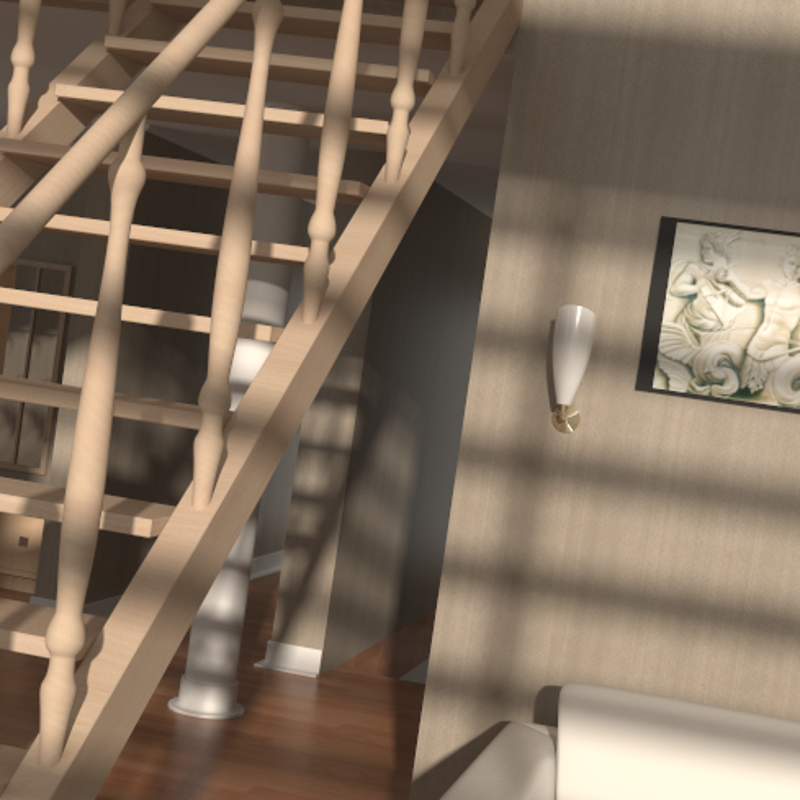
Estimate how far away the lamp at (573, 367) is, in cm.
404.4
